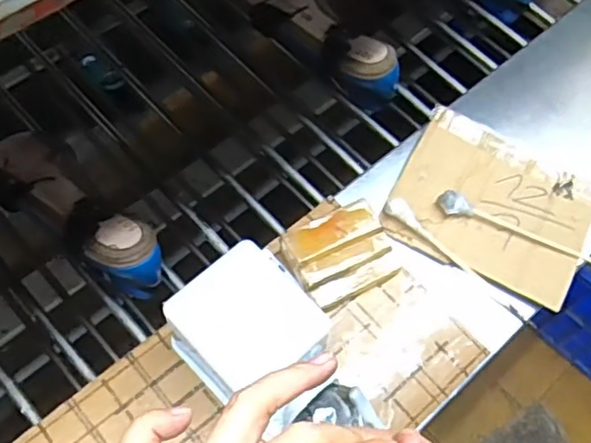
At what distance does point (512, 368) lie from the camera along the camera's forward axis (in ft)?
4.65

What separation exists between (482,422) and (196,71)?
0.99m

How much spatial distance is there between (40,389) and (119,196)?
434mm

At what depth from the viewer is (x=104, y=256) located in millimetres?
595

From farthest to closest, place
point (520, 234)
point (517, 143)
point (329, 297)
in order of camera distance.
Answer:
point (517, 143)
point (520, 234)
point (329, 297)

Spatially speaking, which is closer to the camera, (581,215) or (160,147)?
(581,215)

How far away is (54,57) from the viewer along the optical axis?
45.03 inches

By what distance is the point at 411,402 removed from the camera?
55.8 cm

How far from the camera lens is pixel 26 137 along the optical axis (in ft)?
2.25

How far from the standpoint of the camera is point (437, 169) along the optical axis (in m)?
0.69

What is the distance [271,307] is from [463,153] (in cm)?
32.5

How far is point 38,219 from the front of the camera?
0.62 metres

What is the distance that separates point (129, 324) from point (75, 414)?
11.7cm

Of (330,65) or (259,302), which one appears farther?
(330,65)

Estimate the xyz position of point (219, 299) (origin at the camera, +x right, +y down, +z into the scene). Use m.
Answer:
(-0.063, 0.065, 0.495)

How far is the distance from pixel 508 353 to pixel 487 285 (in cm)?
90.7

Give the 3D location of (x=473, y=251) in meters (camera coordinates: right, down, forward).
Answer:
(0.190, 0.032, 0.640)

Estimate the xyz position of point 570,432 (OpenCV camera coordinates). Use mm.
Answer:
(643, 492, 1358)

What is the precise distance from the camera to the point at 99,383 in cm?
55.6

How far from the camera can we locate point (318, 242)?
0.59 m

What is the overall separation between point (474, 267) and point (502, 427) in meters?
0.88

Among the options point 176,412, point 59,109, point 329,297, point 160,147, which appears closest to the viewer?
point 176,412
